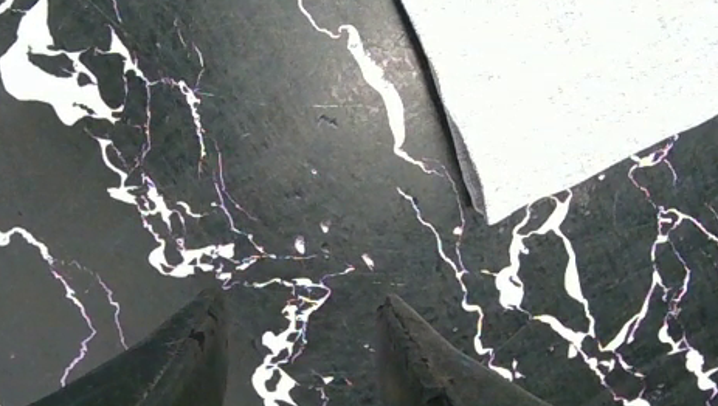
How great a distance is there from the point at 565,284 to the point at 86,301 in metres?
0.195

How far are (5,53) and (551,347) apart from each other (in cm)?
24.6

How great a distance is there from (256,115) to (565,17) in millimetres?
113

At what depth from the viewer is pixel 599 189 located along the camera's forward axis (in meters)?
0.276

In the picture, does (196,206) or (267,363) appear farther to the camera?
(267,363)

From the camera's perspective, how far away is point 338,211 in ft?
0.829

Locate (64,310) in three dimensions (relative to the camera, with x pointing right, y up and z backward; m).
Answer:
(-0.110, -0.040, -0.242)

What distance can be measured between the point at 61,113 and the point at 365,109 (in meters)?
0.103

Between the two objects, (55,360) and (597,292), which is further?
(597,292)

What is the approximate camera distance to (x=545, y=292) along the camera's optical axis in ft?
0.948

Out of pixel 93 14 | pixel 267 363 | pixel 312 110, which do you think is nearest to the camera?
pixel 93 14

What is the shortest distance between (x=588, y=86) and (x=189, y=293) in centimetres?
16.6

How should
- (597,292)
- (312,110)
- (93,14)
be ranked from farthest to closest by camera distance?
(597,292)
(312,110)
(93,14)

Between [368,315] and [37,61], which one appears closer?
[37,61]

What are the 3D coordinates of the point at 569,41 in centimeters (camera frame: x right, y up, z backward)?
(7.5, 5.7, -24.6)

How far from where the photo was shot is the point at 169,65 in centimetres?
21.8

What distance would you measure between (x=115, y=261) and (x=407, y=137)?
11.6 centimetres

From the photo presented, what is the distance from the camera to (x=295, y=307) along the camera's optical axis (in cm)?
26.4

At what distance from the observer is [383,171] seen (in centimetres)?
25.1

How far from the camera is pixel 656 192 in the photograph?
283 mm

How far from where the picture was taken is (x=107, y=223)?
233 millimetres

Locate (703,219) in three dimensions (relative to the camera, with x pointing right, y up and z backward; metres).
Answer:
(0.145, -0.007, -0.293)

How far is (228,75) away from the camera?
224 millimetres
